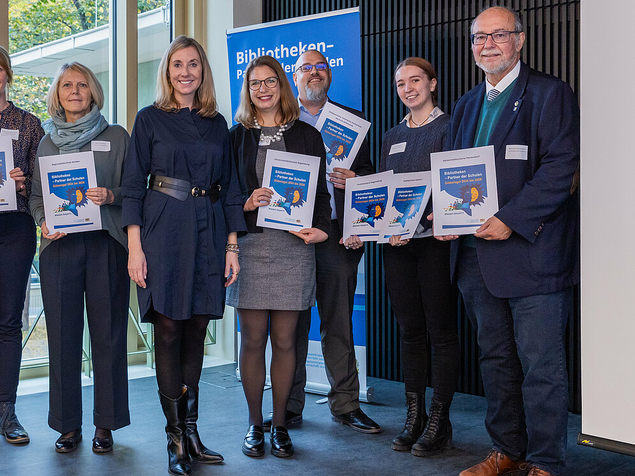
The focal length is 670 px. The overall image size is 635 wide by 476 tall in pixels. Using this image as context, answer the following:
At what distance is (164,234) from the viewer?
266 centimetres

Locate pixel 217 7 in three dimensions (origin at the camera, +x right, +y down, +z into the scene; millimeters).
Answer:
(-819, -1888, 5446)

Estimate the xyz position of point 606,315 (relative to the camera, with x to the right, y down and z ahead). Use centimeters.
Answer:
(95, 26, 231)

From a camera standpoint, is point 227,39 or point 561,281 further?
point 227,39

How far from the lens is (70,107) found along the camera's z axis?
9.76 feet

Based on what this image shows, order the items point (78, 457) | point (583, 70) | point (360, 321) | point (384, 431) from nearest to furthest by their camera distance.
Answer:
point (583, 70) → point (78, 457) → point (384, 431) → point (360, 321)

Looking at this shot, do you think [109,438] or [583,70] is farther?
[109,438]

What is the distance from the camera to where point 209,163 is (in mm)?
2770

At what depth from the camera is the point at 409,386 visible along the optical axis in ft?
10.6

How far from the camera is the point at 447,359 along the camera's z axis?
3128mm

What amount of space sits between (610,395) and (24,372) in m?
3.78

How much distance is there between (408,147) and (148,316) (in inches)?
57.1

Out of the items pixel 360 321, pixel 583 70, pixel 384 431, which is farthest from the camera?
pixel 360 321

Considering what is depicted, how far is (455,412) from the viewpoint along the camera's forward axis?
3.90 meters

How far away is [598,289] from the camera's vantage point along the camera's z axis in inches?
91.7

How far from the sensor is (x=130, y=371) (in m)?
4.90

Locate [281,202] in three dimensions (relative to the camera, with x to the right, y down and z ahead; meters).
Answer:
(-0.16, -0.16, 2.96)

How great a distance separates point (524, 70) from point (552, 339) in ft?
3.37

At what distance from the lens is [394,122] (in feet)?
15.6

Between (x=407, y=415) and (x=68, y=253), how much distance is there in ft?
5.70

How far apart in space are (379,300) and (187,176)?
242cm

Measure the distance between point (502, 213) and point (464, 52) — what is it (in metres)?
2.23

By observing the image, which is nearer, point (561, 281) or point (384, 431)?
point (561, 281)
